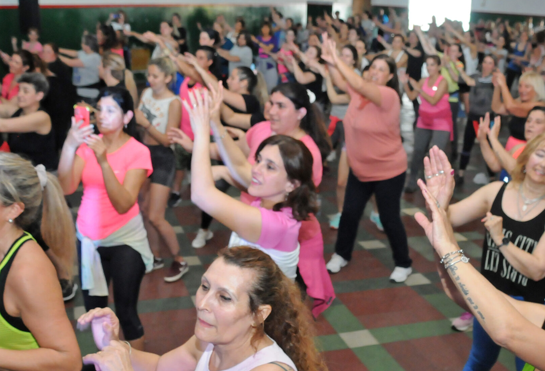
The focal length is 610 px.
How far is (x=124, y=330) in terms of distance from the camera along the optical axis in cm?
329

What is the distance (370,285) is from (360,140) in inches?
47.5

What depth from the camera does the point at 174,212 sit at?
6.41m

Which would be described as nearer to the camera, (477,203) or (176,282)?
(477,203)

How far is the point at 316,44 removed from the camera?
29.0 ft

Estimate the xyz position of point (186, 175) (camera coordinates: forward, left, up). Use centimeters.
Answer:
(773, 109, 12)

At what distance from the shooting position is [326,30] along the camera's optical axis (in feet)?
46.0

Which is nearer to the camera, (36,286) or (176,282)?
(36,286)

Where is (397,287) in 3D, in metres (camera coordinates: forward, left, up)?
(4.89, -1.02, -0.83)

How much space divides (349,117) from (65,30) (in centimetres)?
1036

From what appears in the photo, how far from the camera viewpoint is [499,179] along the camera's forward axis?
7310 millimetres

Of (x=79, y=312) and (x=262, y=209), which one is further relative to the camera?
(x=79, y=312)

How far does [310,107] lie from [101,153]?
4.72 ft

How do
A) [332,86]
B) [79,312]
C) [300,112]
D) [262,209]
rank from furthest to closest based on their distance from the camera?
[332,86]
[79,312]
[300,112]
[262,209]

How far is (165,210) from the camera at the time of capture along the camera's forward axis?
532cm

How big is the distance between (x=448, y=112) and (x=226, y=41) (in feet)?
22.5

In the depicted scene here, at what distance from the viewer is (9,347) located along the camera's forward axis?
1.92 m

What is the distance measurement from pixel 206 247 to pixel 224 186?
1.92 ft

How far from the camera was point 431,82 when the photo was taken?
21.3 feet

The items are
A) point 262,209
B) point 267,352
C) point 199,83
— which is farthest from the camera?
point 199,83

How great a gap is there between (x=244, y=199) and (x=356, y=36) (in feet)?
30.3

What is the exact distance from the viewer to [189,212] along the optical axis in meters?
6.44

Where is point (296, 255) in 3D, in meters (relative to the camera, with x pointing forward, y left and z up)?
(2.78, -0.11, -0.33)
